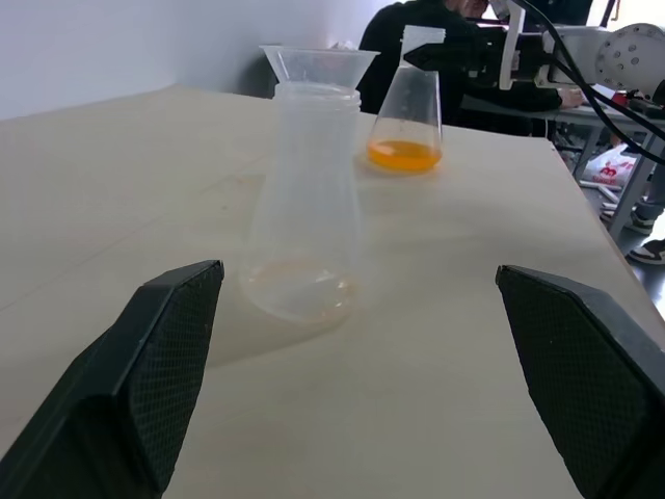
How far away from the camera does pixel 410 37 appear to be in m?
0.410

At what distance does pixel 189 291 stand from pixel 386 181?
1.431 feet

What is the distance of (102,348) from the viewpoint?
0.061 metres

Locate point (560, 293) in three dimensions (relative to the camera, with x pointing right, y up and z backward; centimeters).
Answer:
(4.3, -0.8, -7.6)

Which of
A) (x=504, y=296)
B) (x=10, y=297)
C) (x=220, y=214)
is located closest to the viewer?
(x=504, y=296)

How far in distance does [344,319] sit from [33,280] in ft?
0.689

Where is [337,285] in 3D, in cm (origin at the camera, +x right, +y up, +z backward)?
(0.4, -2.4, -28.6)

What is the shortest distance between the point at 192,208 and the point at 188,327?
33.2cm

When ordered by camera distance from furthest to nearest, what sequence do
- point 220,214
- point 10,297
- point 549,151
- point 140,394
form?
1. point 549,151
2. point 220,214
3. point 10,297
4. point 140,394

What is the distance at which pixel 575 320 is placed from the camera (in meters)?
0.072

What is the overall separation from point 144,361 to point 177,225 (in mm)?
314

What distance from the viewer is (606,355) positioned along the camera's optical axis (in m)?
0.064

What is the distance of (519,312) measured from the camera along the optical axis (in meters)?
0.092

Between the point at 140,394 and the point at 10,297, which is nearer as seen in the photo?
the point at 140,394

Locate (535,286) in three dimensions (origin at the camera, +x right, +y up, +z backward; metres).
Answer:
(0.043, -0.007, -0.086)

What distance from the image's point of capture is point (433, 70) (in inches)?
16.52

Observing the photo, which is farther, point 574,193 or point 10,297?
point 574,193

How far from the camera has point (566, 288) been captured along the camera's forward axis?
76 mm

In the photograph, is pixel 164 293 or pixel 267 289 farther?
pixel 267 289

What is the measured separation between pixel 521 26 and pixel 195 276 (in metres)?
0.419

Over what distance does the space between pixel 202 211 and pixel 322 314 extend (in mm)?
188

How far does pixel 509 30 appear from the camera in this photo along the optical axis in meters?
0.380

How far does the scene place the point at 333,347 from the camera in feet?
0.778
